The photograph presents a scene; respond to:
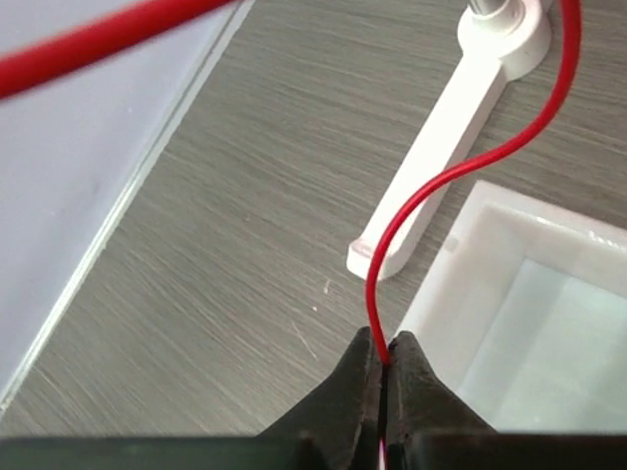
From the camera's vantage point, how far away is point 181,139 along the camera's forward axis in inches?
21.72

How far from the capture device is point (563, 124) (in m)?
0.343

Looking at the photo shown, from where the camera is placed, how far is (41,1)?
0.545 m

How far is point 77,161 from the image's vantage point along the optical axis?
61.2 centimetres

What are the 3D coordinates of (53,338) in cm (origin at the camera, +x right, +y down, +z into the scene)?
(-23.1, 9.5, 55.0)

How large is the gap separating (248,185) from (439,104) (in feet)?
0.578

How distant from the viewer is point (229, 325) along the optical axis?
438 millimetres

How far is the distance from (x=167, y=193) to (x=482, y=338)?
32.6cm

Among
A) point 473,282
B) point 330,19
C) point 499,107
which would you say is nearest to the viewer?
point 473,282

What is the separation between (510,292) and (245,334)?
0.197m

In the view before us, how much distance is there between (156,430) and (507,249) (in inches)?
11.67

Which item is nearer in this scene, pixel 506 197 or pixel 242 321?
pixel 506 197

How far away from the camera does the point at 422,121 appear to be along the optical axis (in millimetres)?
405

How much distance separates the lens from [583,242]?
0.237 m

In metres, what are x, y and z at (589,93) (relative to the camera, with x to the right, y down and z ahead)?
(0.170, -0.088, 0.341)

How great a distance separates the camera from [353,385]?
0.101 m

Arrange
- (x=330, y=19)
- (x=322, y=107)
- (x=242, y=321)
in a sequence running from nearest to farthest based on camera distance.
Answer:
1. (x=242, y=321)
2. (x=322, y=107)
3. (x=330, y=19)

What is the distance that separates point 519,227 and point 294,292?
0.188 meters

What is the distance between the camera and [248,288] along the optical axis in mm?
441

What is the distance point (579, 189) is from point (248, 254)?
0.808ft

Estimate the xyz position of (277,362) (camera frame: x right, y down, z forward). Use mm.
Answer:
(-24, 89, 401)

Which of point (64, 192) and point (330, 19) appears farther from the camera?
point (64, 192)

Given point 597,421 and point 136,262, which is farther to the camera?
point 136,262
